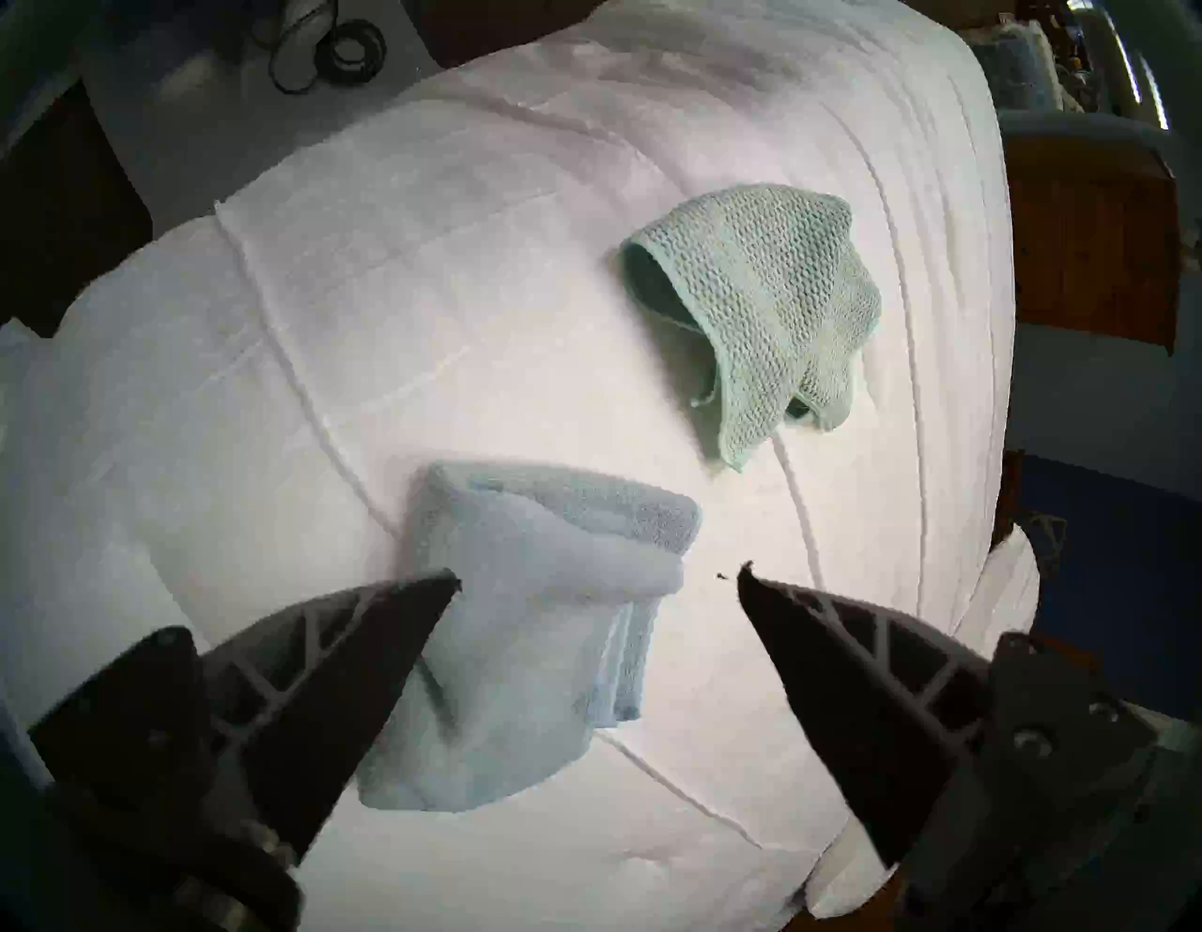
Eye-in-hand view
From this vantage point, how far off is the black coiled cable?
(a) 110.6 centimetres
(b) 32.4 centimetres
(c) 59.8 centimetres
c
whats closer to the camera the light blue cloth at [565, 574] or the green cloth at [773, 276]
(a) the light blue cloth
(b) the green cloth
a
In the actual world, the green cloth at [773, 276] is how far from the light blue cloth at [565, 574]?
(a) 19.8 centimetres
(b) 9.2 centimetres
a
